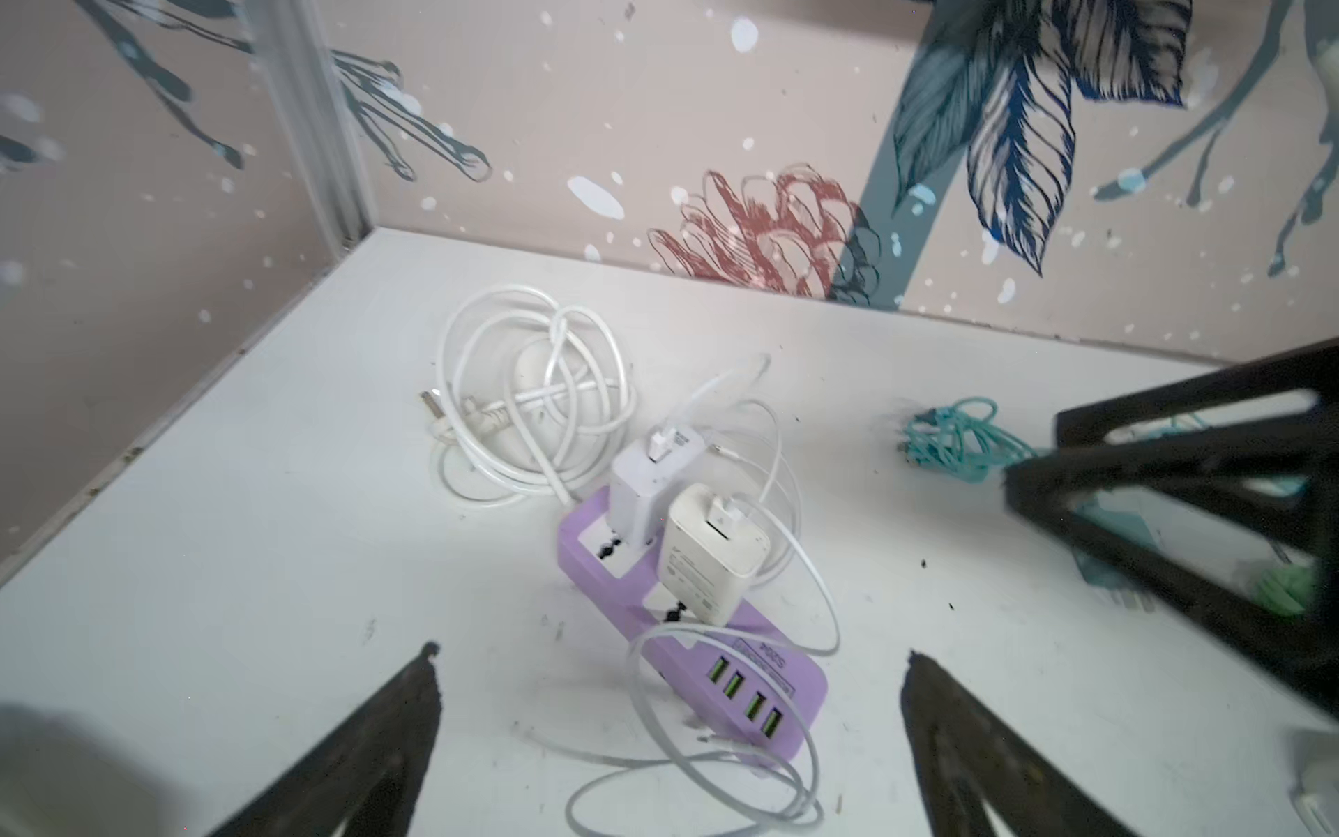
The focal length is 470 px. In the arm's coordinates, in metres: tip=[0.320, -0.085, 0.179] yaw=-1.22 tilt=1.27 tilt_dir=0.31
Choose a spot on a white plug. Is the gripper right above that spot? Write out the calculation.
White plug: at (708, 562)
Where the gripper would land: (613, 810)
Offset right in the image ≈ 0.031 m
Offset up in the image ≈ 0.072 m
Image right, in the arm's axes = (cos(yaw), sin(yaw)) = (cos(-1.22), sin(-1.22)) = (0.344, -0.939)
Image up, in the arm's axes = (-sin(yaw), cos(yaw)) = (0.939, 0.344)
Move = offset right * image right + offset up * image up = 0.031 * (0.344, -0.939) + 0.072 * (0.939, 0.344) = (0.078, -0.004) m
New position = tip + move = (0.320, -0.085) + (0.078, -0.004) = (0.398, -0.089) m
Distance to move = sqrt(0.078^2 + (-0.004)^2) = 0.078 m
Lined up (within 0.02 m)? 0.078 >= 0.02, so no
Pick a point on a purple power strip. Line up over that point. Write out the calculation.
Purple power strip: at (621, 579)
Where the gripper would land: (613, 810)
Offset right in the image ≈ -0.005 m
Offset up in the image ≈ 0.087 m
Image right, in the arm's axes = (cos(yaw), sin(yaw)) = (cos(-1.22), sin(-1.22)) = (0.344, -0.939)
Image up, in the arm's axes = (-sin(yaw), cos(yaw)) = (0.939, 0.344)
Move = offset right * image right + offset up * image up = -0.005 * (0.344, -0.939) + 0.087 * (0.939, 0.344) = (0.080, 0.035) m
New position = tip + move = (0.320, -0.085) + (0.080, 0.035) = (0.400, -0.050) m
Distance to move = sqrt(0.080^2 + 0.035^2) = 0.087 m
Already lined up (within 0.02 m)? 0.087 >= 0.02, so no
